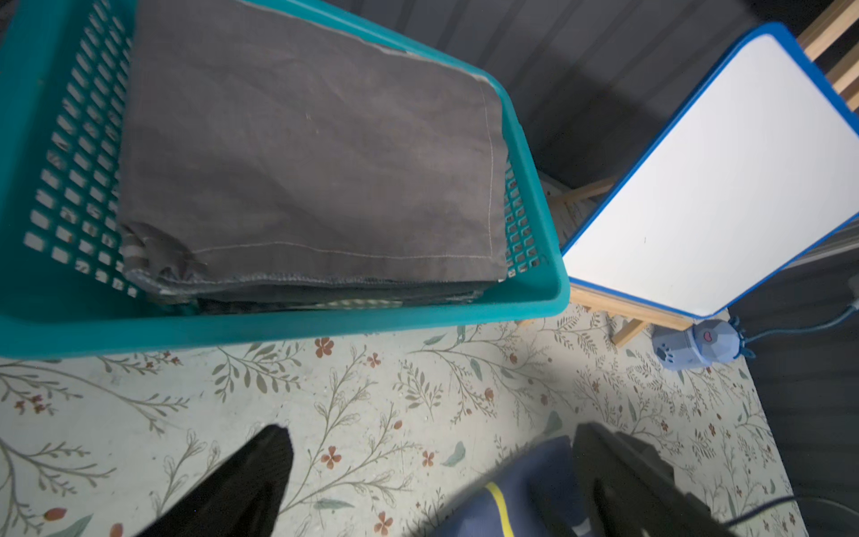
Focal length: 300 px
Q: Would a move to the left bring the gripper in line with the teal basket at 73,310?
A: Yes.
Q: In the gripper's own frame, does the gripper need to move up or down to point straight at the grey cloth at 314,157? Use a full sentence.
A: In the gripper frame, the vertical direction toward the grey cloth at 314,157 is up.
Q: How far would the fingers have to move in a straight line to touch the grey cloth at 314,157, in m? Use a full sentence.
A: The separation between the fingertips and the grey cloth at 314,157 measures 0.187 meters.
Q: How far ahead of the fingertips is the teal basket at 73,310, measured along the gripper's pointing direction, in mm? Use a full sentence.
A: Depth-wise, along the approach, the teal basket at 73,310 lies in front of the fingers by 60 millimeters.
